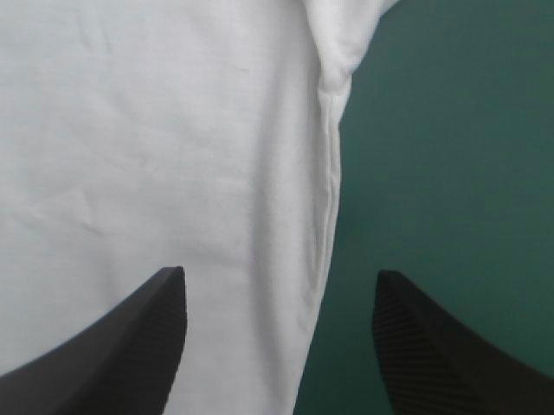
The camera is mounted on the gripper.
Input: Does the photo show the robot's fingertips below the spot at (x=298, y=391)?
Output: No.
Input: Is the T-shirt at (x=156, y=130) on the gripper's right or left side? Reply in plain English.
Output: From the hand's current position, the T-shirt at (x=156, y=130) is to the left.
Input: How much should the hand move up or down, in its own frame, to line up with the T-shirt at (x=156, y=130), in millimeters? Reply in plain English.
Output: For the arm to point straight at the T-shirt at (x=156, y=130), its up/down shift in the gripper's frame is 31 mm up.
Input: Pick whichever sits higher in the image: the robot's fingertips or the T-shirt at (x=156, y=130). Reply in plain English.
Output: The T-shirt at (x=156, y=130) is higher in the image.
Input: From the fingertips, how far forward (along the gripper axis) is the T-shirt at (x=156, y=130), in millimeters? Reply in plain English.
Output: The forward offset of the T-shirt at (x=156, y=130) from the gripper's fingertips along the gripper's pointing direction is 78 mm.
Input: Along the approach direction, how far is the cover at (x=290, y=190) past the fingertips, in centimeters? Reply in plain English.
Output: The forward offset of the cover at (x=290, y=190) from the gripper's fingertips along the gripper's pointing direction is 7.3 cm.
